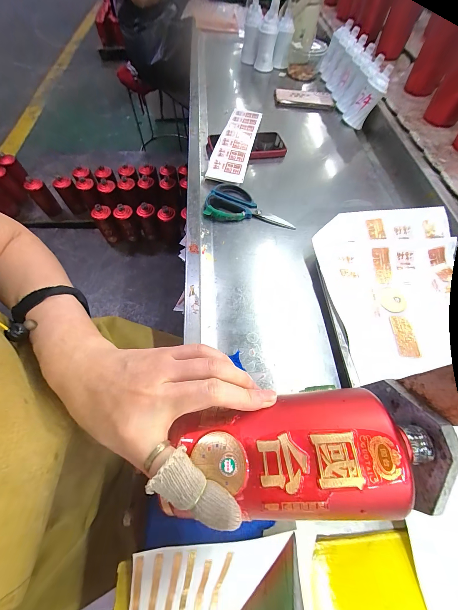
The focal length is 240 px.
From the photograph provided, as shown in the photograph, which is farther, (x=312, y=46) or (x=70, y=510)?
(x=312, y=46)

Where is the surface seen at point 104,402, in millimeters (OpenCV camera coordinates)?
(-90, 71, 175)

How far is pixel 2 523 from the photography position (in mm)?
138

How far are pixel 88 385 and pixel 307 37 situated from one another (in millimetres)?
1191

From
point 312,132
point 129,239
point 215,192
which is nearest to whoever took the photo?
point 215,192

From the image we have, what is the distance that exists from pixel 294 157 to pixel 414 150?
0.499 metres

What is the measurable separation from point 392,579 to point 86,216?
152.1 cm

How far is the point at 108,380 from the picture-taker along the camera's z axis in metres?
0.185

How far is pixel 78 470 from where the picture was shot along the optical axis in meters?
0.270

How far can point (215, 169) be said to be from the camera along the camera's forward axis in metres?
0.486

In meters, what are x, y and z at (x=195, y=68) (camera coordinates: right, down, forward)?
(-0.085, -0.611, 0.622)

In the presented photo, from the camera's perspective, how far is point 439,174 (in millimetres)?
504

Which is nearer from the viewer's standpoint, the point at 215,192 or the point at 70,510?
the point at 70,510

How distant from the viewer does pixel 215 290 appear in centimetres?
36.7

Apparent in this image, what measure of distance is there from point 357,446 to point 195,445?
0.107m

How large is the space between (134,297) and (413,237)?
96.1cm

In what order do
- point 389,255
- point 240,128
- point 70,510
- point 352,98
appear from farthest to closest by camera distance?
point 352,98
point 240,128
point 389,255
point 70,510

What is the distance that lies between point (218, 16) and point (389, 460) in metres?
1.598

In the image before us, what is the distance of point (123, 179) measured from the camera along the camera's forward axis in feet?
3.660

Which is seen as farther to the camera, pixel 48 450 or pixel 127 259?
pixel 127 259

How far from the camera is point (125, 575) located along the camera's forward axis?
0.208 metres

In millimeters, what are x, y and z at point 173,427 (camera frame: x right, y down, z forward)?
(-42, 93, 183)

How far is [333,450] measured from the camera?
155mm
